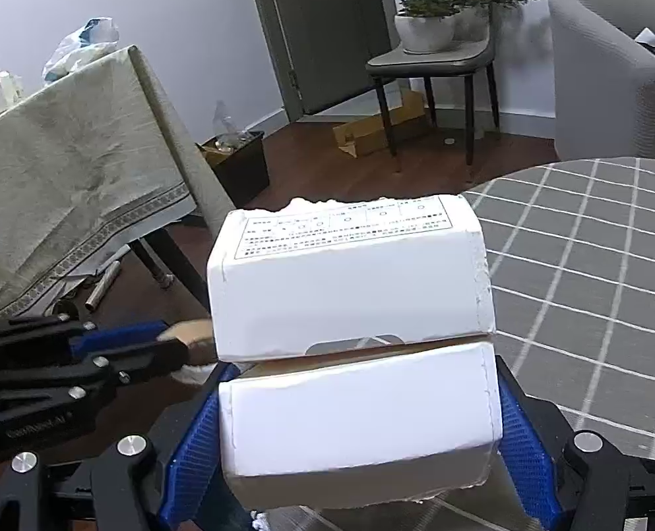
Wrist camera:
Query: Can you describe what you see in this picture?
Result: Two white boxes sit between your black gripper jaws with blue pads, in a room with a grid-patterned cloth on the right, a beige cloth-covered table on the left, and a potted plant on a chair in the background.
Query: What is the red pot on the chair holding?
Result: The pot on the chair is white, not red, and it holds a green plant.
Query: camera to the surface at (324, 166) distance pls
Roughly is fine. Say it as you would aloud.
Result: One hundred seventy-two centimetres
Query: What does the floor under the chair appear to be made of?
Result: It looks like dark reddish-brown wood or a wood-look laminate.
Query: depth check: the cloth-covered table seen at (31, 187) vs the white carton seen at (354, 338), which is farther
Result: The cloth-covered table
